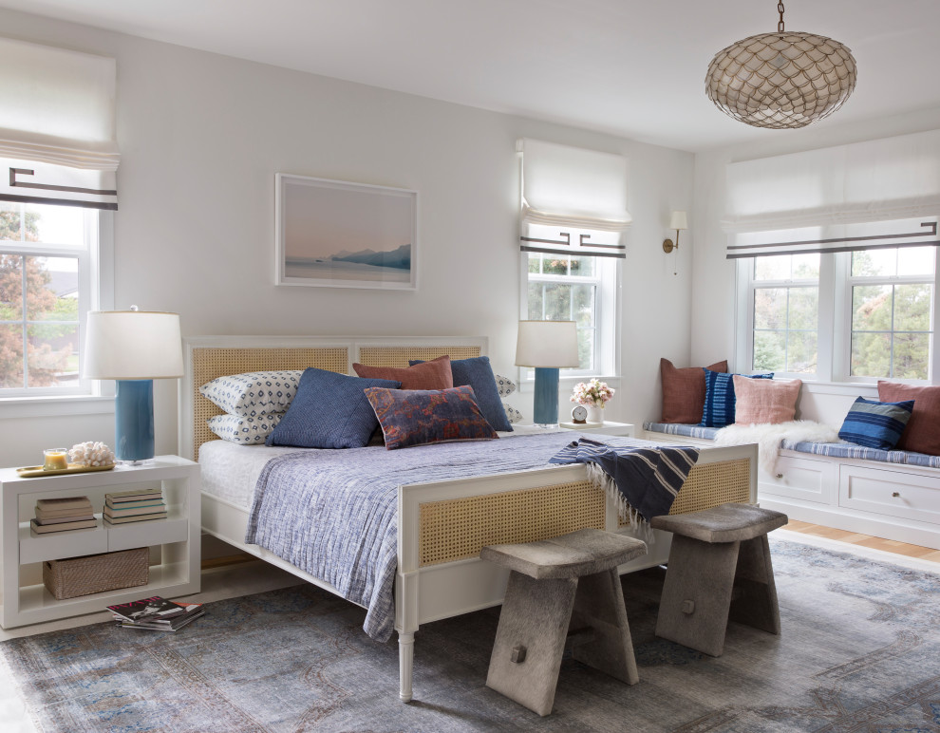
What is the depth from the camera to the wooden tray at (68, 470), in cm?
316.7
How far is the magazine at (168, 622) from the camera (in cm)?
305.3
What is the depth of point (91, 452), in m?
3.232
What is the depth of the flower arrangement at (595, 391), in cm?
493.4
